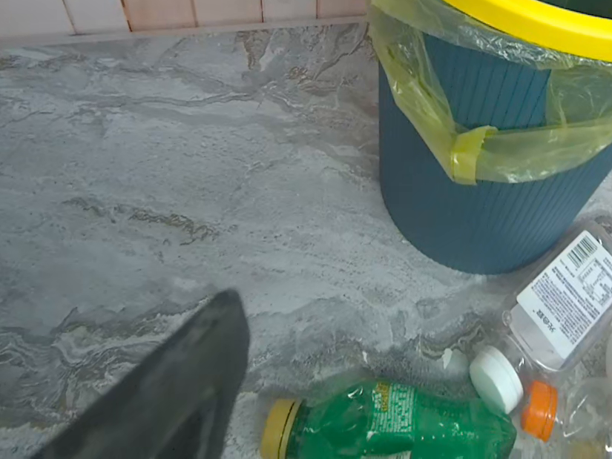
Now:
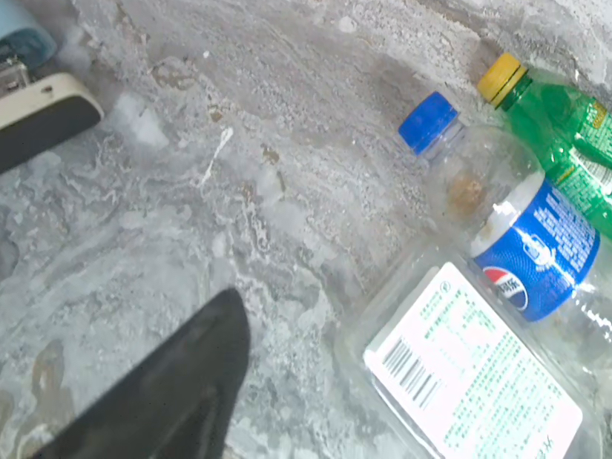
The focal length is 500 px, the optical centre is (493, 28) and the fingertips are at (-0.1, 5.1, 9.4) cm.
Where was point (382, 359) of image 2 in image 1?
out of view
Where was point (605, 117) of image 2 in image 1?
[390, 393]
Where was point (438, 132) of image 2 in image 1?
out of view
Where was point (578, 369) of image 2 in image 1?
out of view
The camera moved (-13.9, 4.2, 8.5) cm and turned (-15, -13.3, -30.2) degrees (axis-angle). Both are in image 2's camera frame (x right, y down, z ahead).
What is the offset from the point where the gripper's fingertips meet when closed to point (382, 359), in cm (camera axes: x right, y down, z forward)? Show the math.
Same point in image 1: out of view, so can't triangulate
Estimated depth ≈ 21.4 cm
Right of the camera ≈ -4.7 cm
Down from the camera ≈ 13.2 cm
From the fingertips = (right, down, depth) - fingertips = (-4.7, 13.2, 21.4) - (-0.1, 5.1, 9.4) = (-4.6, 8.1, 12.0) cm
Between the fingers? no
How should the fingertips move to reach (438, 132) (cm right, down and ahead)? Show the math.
Same point in image 1: out of view, so can't triangulate
Estimated depth ≈ 25.9 cm
Right of the camera ≈ -2.8 cm
Down from the camera ≈ 5.0 cm
From the fingertips = (right, down, depth) - fingertips = (-2.8, 5.0, 25.9) - (-0.1, 5.1, 9.4) = (-2.7, -0.1, 16.5) cm
Between the fingers? no
